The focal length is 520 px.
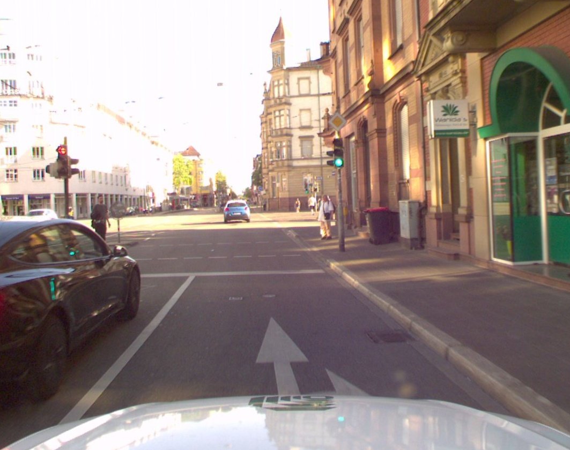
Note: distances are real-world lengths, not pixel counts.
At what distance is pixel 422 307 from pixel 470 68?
540cm

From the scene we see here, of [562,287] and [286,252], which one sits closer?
[562,287]

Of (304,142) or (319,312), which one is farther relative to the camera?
(304,142)

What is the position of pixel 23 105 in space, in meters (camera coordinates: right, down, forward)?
(-32.42, -14.66, 63.70)

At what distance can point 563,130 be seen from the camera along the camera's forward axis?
8257mm

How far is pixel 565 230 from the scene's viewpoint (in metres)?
8.41

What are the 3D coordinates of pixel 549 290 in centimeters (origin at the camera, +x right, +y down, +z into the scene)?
(374, 91, 744)

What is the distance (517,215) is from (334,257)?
4907 millimetres

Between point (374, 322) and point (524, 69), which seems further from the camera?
point (524, 69)

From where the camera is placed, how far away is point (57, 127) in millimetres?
65730

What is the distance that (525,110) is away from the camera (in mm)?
8810

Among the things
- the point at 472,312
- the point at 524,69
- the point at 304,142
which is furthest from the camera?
the point at 304,142

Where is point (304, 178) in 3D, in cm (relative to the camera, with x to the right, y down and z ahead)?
(247, -581, 6515)

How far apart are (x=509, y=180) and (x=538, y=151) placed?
2319 mm

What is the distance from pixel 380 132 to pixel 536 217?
27.2 feet

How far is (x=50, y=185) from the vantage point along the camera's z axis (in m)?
65.3

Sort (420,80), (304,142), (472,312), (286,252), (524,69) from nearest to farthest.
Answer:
(472,312) → (524,69) → (420,80) → (286,252) → (304,142)

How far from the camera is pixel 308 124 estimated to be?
64.6 m

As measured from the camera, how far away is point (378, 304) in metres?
7.60

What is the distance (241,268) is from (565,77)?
7540 millimetres

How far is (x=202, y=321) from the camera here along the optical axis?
6815 mm

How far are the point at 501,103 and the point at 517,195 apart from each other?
1.66 metres

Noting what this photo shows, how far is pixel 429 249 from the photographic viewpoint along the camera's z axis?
40.3ft
